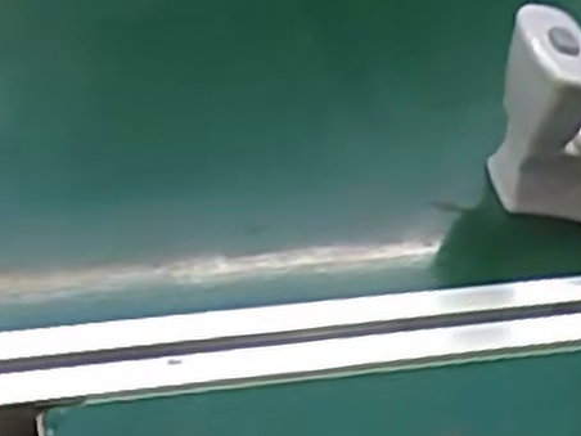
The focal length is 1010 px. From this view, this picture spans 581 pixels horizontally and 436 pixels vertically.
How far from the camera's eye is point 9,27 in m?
0.891

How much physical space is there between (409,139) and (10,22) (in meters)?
0.611

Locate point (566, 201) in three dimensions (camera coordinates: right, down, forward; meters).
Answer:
(0.149, -0.008, 0.558)

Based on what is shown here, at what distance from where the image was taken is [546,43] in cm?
51.6

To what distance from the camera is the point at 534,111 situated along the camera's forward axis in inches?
20.38

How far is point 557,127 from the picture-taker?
0.505 m

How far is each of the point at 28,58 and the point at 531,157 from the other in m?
0.555

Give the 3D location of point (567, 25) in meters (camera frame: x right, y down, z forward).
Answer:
(0.133, -0.093, 0.504)

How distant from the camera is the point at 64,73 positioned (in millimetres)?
947

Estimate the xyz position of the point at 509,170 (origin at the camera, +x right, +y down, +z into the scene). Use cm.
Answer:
(11.7, -2.5, 55.0)

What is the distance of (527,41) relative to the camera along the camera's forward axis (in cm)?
51.9

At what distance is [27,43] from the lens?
2.985 ft

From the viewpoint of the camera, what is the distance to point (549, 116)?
501 mm

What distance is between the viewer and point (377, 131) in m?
1.269
